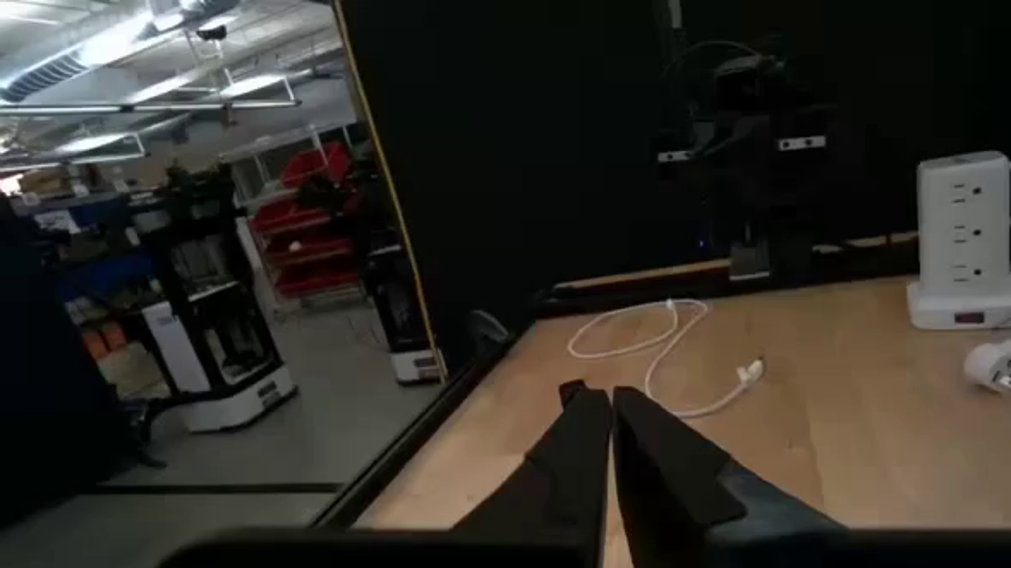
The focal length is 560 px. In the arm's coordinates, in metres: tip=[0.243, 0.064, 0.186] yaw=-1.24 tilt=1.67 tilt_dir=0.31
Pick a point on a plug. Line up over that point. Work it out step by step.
Plug: pixel (998, 369)
Spot straight below the gripper: below the image
Gap right in the image ≈ 0.282 m
Gap up in the image ≈ 0.273 m
Image right, in the arm's axes = (cos(yaw), sin(yaw)) = (cos(-1.24), sin(-1.24)) = (0.325, -0.946)
Image up, in the arm's axes = (-sin(yaw), cos(yaw)) = (0.946, 0.325)
Move = gap right * image right + gap up * image up = 0.282 * (0.325, -0.946) + 0.273 * (0.946, 0.325) = (0.350, -0.178) m
Target = tip + move = (0.243, 0.064) + (0.350, -0.178) = (0.593, -0.114) m
Distance to move = sqrt(0.350^2 + (-0.178)^2) = 0.393 m
Lined up to begin with (within 0.02 m)? 0.393 >= 0.02, so no
